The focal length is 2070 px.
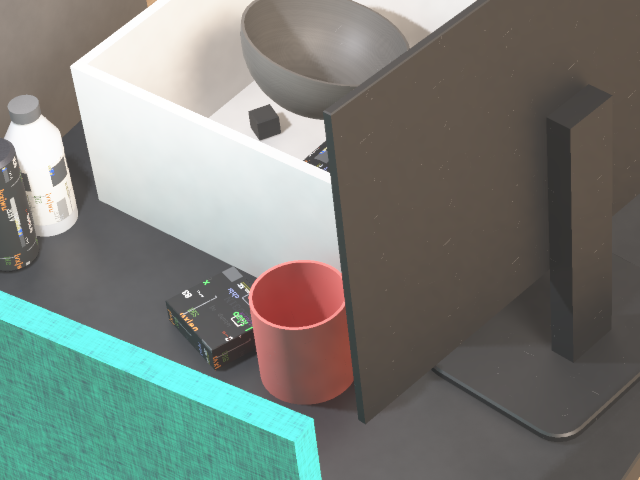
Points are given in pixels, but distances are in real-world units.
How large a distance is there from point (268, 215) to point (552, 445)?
13.42 inches

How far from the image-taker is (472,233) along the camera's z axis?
1683 millimetres

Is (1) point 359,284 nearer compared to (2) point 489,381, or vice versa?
(1) point 359,284

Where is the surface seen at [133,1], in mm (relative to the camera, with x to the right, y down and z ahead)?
(-230, -295, 2558)

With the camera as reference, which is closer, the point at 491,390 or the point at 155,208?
the point at 491,390

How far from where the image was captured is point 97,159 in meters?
2.052

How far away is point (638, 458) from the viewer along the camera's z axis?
1.779m

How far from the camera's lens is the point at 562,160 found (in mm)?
1704

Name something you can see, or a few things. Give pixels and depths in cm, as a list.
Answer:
- box [216,317]: 191.4 cm
- bowl [315,50]: 204.7 cm

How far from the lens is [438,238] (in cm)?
164.8

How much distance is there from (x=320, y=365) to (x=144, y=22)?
1.374 ft

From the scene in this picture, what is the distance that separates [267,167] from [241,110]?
32.1 centimetres

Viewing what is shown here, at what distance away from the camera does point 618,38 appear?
172.2cm

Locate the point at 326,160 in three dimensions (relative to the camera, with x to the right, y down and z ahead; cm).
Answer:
(0.6, -7.7, 200.3)

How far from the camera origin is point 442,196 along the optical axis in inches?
64.02

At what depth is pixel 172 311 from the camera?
1.934 meters

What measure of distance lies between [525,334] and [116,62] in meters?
0.483

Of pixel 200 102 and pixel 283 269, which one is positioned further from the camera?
pixel 200 102
